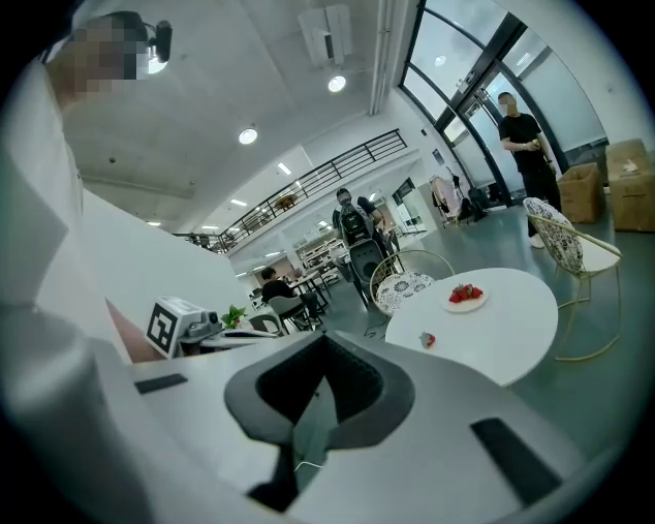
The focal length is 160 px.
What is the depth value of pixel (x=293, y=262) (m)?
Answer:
5.091m
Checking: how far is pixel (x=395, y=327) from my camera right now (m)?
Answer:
0.480m
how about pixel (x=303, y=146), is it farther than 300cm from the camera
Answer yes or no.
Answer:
yes
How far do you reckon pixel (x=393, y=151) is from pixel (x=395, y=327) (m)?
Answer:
5.474m
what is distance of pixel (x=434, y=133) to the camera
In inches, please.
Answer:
114.1in
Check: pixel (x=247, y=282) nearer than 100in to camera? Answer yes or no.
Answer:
no
